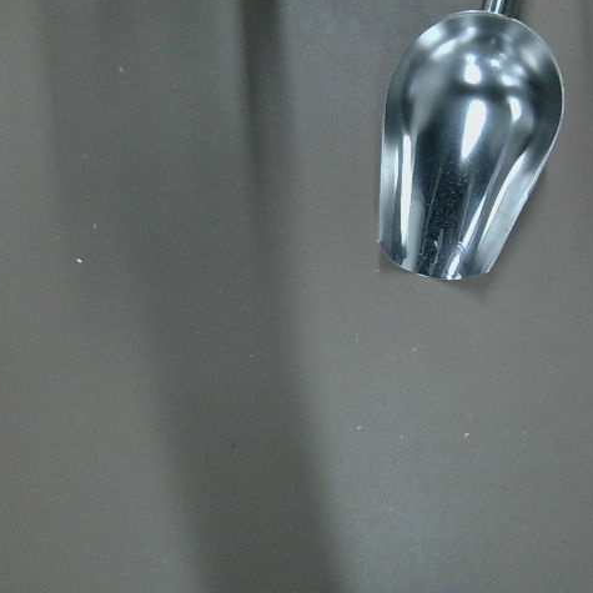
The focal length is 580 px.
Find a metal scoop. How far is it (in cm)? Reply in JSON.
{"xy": [475, 94], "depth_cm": 31.7}
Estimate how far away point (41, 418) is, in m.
0.356
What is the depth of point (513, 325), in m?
0.356
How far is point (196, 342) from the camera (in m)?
0.355
